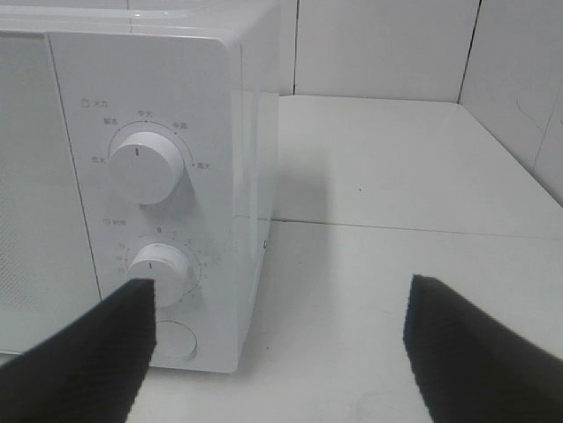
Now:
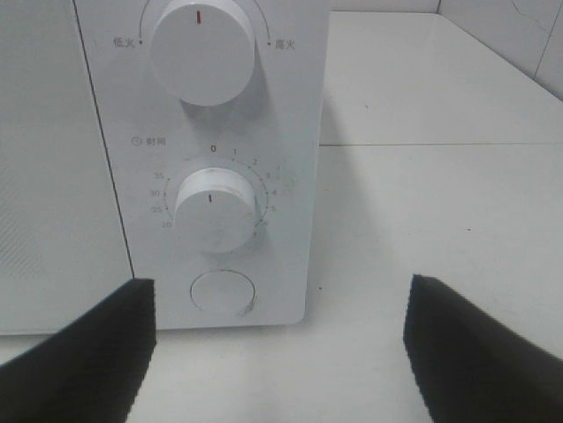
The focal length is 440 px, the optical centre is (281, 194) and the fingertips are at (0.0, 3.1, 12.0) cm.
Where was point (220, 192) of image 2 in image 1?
[157, 262]
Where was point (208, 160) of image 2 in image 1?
[155, 238]
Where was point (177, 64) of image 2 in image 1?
[124, 177]
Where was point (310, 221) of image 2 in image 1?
[234, 288]
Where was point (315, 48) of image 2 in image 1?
[224, 168]
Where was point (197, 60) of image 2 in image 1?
[137, 176]
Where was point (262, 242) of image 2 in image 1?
[199, 302]
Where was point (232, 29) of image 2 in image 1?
[157, 159]
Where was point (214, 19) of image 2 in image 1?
[146, 153]
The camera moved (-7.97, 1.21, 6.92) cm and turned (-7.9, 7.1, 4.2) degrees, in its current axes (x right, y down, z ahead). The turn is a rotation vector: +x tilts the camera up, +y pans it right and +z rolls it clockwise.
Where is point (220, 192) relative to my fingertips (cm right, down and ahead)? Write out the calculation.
In image 1: (157, 262)
Lens distortion: small
With the camera's turn undone = (157, 262) rotated by (7.9, -7.1, -4.2) degrees = (101, 214)
Shift in x = 101 - 220 = -119 px
Pixels from centre = 101 - 281 = -180 px
Depth = (focal length · move right - pixels from centre · move ahead) / shift = (440 · (-7.97) - (-180) · 6.92) / (-119) = (-3506.8 - (-1245.6)) / (-119) = -2261.2 / (-119) = 19.0 cm
Right of the camera = (x - centre x) · depth / focal length = (220 - 281) · 19.0 / 440 = -2.6 cm
Down from the camera = (y - centre y) · depth / focal length = (192 - 194) · 19.0 / 440 = -0.1 cm
From the fingertips = (right, down, depth) - fingertips = (-2.6, -0.1, 19.0) - (0.0, 3.1, 12.0) = (-2.6, -3.2, 7.0) cm
Is that point where the fingertips would close? no
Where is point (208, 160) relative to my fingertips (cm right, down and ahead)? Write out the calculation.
In image 1: (155, 238)
Lens distortion: small
With the camera's turn undone = (155, 238) rotated by (7.9, -7.1, -4.2) degrees = (96, 189)
Shift in x = 96 - 208 = -112 px
Pixels from centre = 96 - 281 = -185 px
Depth = (focal length · move right - pixels from centre · move ahead) / shift = (440 · (-7.97) - (-185) · 6.92) / (-112) = (-3506.8 - (-1280.2)) / (-112) = -2226.6 / (-112) = 19.9 cm
Right of the camera = (x - centre x) · depth / focal length = (208 - 281) · 19.9 / 440 = -3.3 cm
Down from the camera = (y - centre y) · depth / focal length = (160 - 194) · 19.9 / 440 = -1.5 cm
From the fingertips = (right, down, depth) - fingertips = (-3.3, -1.5, 19.9) - (0.0, 3.1, 12.0) = (-3.3, -4.6, 7.9) cm
Is that point where the fingertips would close? no
